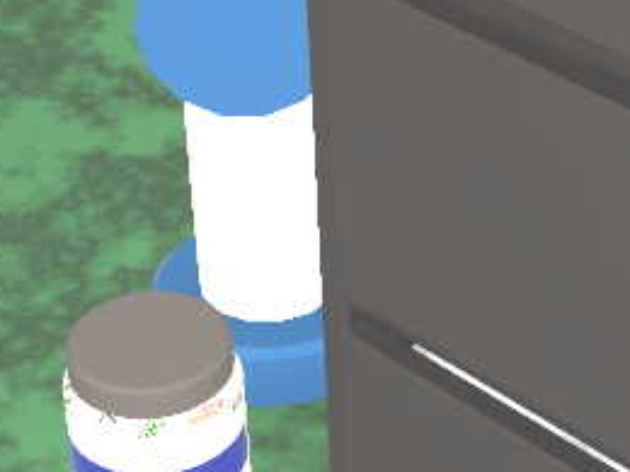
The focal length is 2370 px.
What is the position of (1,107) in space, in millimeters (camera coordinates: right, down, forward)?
(-174, -71, 1319)

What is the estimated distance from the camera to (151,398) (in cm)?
86.8

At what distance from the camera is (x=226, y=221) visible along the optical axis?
1.06 metres

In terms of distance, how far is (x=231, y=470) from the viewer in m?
0.91

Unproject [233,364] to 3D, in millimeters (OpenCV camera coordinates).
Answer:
(-31, 48, 896)

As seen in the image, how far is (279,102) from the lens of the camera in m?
1.00

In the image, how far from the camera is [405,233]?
2.734ft

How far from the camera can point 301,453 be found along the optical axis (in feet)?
3.51

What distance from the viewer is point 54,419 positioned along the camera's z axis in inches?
43.13

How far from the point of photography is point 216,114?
1033 mm

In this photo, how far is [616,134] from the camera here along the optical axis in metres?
0.73
